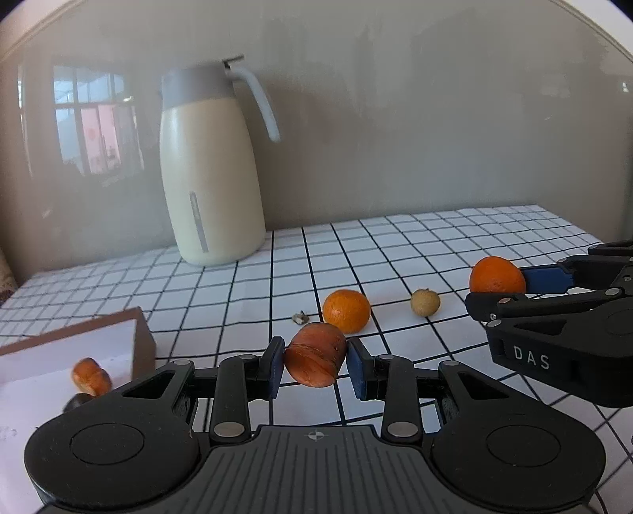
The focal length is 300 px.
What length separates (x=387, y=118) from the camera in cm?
42.7

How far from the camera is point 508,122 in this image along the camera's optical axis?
43.7 centimetres

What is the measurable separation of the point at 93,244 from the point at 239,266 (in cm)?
34.7

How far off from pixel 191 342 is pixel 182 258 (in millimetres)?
204

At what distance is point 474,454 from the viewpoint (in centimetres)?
4.7

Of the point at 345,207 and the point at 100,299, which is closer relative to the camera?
the point at 100,299

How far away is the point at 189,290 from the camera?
33.5 centimetres

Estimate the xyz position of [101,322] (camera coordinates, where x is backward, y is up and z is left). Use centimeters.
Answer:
(-21.4, -4.4, 19.5)

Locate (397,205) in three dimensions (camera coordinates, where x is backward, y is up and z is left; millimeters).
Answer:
(-502, 119, -144)

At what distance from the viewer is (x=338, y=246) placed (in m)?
0.403

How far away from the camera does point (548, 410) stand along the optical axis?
55 millimetres

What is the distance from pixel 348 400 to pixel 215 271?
25.7 cm

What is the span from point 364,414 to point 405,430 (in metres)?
0.131

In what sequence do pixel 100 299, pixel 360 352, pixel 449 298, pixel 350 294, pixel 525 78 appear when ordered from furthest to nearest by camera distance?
1. pixel 525 78
2. pixel 100 299
3. pixel 449 298
4. pixel 350 294
5. pixel 360 352

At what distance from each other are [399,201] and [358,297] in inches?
12.35

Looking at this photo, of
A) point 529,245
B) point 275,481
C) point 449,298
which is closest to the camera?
point 275,481

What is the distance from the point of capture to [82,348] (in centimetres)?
20.8

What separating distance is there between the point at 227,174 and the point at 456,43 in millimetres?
462

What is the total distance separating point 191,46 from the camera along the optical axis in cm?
33.4

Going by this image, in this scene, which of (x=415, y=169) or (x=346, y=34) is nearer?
(x=346, y=34)

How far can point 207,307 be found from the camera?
0.997 ft

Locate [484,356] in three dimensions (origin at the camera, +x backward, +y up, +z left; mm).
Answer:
(-206, -67, -137)
